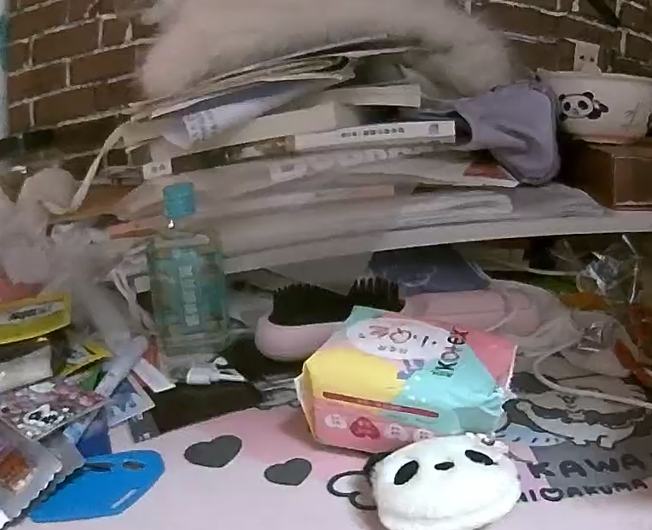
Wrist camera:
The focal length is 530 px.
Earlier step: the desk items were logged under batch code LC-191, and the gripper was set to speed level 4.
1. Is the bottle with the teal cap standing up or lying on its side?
The bottle is standing upright.
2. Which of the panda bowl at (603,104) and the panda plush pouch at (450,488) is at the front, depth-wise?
panda plush pouch
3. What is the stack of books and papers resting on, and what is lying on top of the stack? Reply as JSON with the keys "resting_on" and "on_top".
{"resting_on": "a white shelf", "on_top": "a fluffy cream-coloured item"}
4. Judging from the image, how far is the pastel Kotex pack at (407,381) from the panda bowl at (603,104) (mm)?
323
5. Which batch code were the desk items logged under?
Batch code LC-191
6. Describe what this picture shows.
A cluttered desk with a raised shelf stands against a brick-patterned wall, covered with books, papers, packets, a hairbrush, a bottle and several panda-themed items.
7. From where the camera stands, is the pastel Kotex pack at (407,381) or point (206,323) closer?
pastel Kotex pack at (407,381)
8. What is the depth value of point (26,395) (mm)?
274
